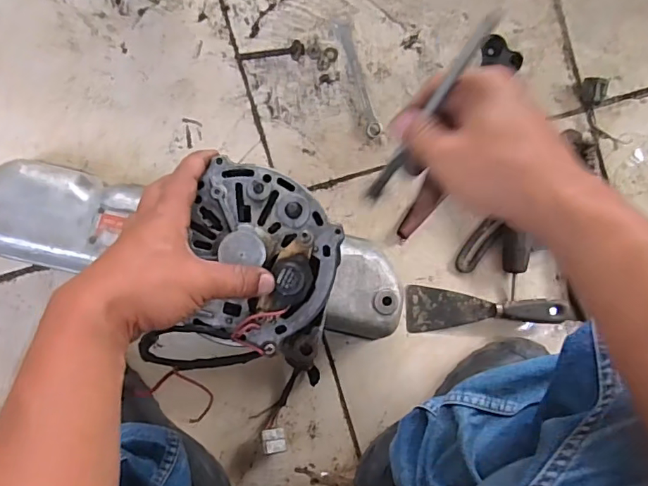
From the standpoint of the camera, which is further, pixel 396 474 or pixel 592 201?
pixel 396 474

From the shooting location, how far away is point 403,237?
2.051 ft

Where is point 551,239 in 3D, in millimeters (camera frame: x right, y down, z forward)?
(119, 0, 262)

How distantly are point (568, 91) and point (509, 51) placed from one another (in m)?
0.092

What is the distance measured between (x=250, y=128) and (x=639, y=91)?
1.634ft

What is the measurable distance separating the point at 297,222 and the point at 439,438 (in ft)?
0.807

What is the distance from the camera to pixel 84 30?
62.3 cm

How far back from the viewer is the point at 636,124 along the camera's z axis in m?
0.659

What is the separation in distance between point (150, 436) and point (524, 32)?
0.645 metres

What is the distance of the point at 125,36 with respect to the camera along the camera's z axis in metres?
0.627

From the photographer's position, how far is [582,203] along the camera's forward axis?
9.81 inches

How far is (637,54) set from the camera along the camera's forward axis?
0.661 m

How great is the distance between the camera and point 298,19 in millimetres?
642

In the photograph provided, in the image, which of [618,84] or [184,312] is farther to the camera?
[618,84]

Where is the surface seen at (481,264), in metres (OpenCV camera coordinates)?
(0.202, 0.031, 0.639)

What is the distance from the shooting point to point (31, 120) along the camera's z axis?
61.2 centimetres

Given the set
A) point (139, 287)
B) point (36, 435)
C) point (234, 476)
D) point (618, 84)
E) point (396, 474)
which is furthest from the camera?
point (618, 84)

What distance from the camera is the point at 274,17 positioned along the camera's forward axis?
2.100 feet

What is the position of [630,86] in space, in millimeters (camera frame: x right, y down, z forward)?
(394, -195, 663)

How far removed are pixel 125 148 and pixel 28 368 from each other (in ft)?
1.335

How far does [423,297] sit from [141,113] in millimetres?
403

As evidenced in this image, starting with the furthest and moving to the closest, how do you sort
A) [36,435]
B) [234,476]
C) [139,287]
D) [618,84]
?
1. [618,84]
2. [234,476]
3. [139,287]
4. [36,435]

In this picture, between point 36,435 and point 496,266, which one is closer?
point 36,435
